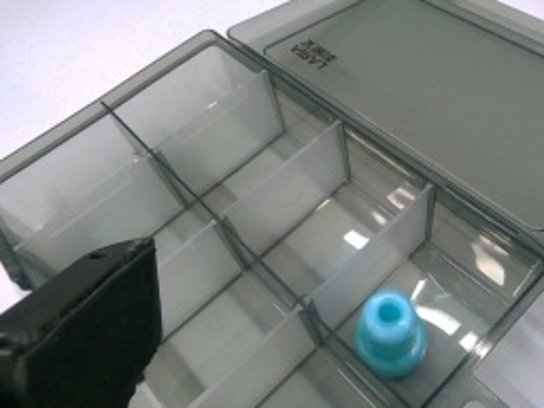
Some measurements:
(1) Let me know the depth of the point at x=92, y=120. [m] Just the number.
Solution: 0.229
(2) Taking the point at x=262, y=381 as the closer one, how much farther is the point at x=103, y=173, in m? Just the number.
Solution: 0.088
(3) What depth would a depth sensor at the camera report for the point at x=273, y=75, in m? Just the number.
Solution: 0.214
(4) the depth at the point at x=47, y=183, in m? Just the number.
Solution: 0.231
(5) Camera-to-point at x=502, y=73 range, in m? Just the number.
Solution: 0.231
